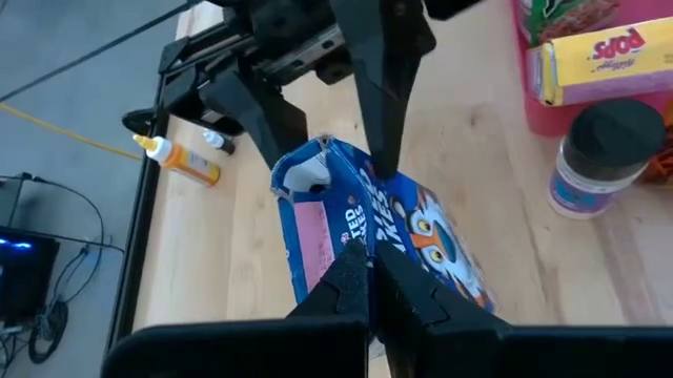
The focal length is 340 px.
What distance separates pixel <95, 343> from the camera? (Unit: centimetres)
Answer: Roughly 165 cm.
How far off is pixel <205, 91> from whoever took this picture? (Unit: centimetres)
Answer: Roughly 17 cm.
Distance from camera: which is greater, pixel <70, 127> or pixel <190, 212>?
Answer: Pixel <70, 127>.
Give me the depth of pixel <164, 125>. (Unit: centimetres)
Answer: Roughly 55 cm.
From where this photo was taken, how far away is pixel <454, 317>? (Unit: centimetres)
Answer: Roughly 6 cm.
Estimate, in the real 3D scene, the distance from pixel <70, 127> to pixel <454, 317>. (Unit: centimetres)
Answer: Roughly 320 cm.
